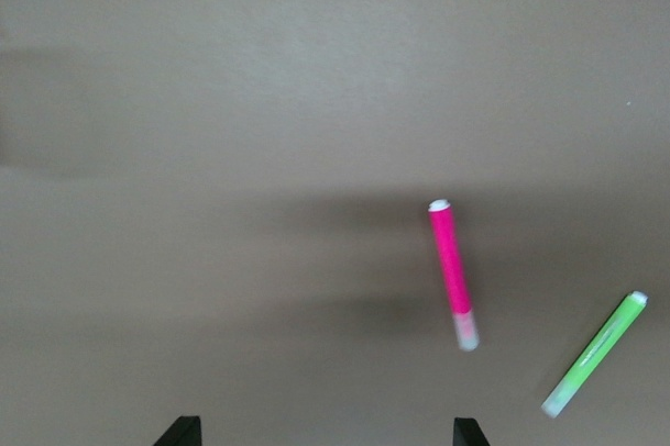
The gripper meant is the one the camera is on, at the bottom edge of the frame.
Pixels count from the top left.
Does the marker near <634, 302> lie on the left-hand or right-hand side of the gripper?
right

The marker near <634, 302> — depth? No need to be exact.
0.36 meters

